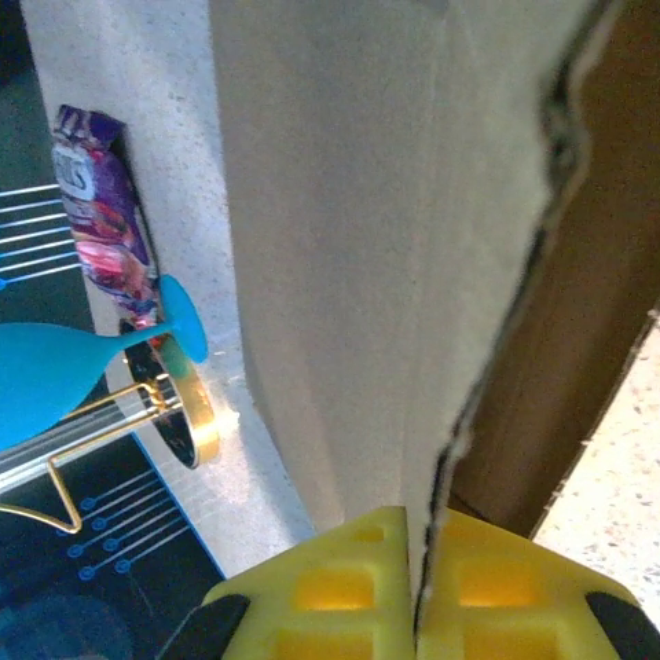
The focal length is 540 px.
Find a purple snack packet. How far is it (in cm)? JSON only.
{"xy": [98, 195], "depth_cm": 37.5}
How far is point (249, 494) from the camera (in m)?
0.472
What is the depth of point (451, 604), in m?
0.063
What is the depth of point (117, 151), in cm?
39.0
